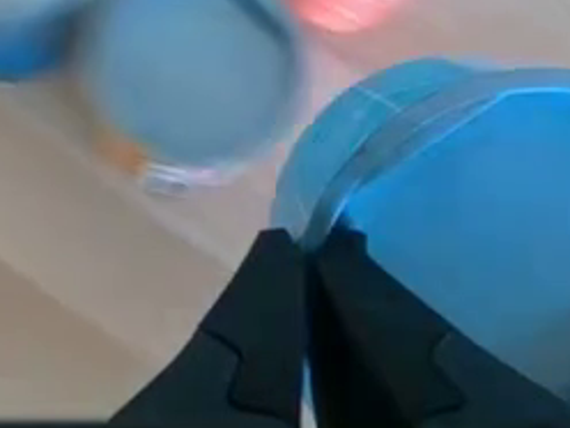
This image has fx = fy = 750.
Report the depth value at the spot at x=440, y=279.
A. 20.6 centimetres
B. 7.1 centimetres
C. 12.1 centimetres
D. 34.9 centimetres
C. 12.1 centimetres
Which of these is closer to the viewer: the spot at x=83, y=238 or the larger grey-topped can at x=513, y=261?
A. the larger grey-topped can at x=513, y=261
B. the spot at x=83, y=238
A. the larger grey-topped can at x=513, y=261
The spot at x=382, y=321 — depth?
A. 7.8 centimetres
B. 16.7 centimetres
A. 7.8 centimetres
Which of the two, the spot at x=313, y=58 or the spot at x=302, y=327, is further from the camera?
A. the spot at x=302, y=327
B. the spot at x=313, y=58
B. the spot at x=313, y=58
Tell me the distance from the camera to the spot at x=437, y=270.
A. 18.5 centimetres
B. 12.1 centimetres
B. 12.1 centimetres
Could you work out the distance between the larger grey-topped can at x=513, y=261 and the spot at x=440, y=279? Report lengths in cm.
1.3 centimetres.
